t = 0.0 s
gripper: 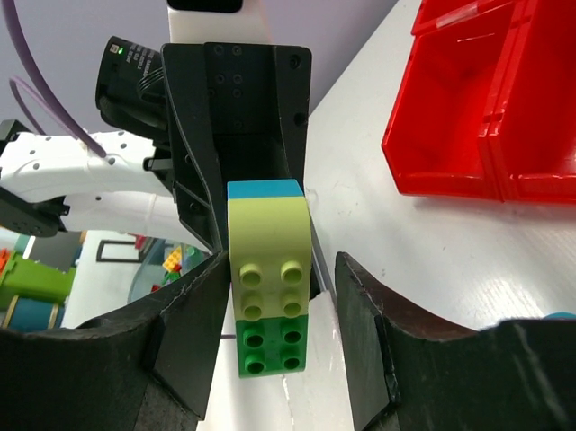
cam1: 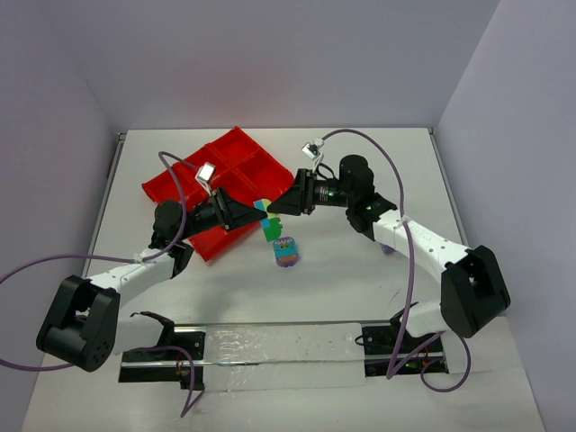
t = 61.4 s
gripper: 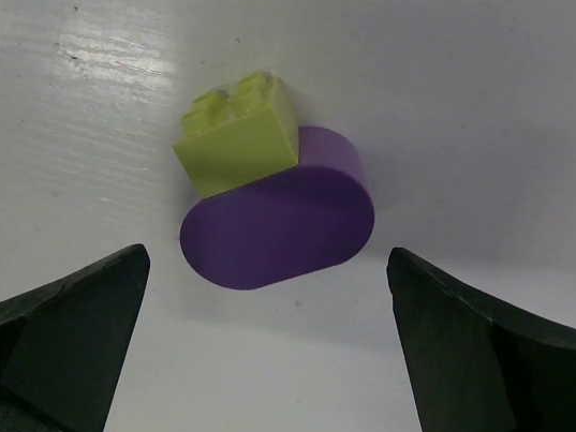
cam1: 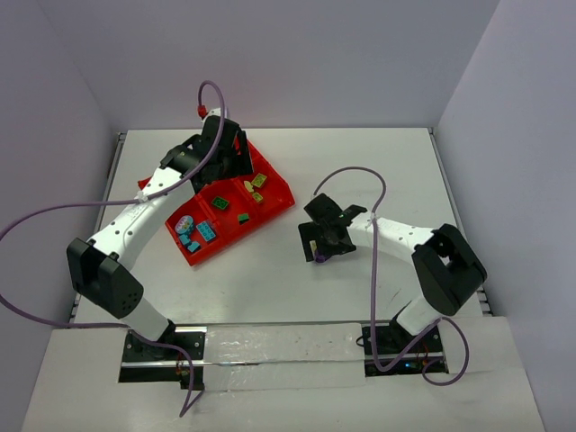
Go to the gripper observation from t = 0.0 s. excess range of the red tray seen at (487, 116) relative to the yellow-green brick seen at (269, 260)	15.3 cm
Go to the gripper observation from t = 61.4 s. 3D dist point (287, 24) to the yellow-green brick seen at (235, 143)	4.3 cm
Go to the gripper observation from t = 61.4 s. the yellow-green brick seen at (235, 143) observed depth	11.8 cm
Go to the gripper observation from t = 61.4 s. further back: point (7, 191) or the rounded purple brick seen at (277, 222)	point (7, 191)
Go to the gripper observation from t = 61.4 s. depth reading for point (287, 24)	12.9 cm
